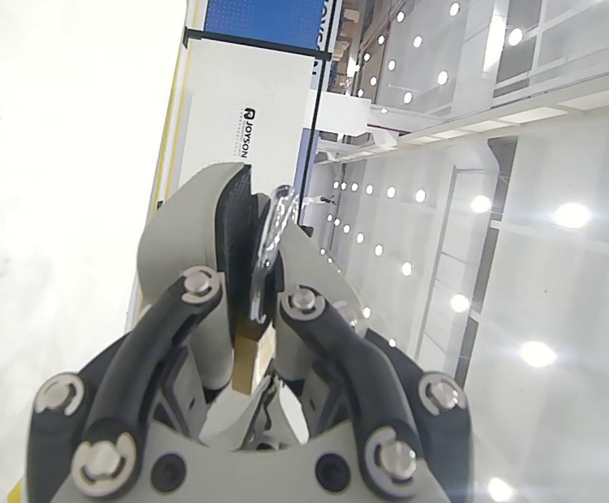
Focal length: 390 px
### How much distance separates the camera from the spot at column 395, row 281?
around 1083.8 centimetres

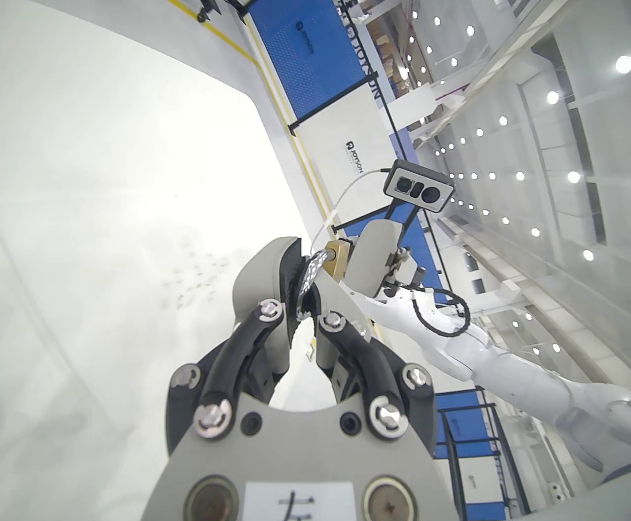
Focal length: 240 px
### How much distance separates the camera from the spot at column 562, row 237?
around 654.1 centimetres

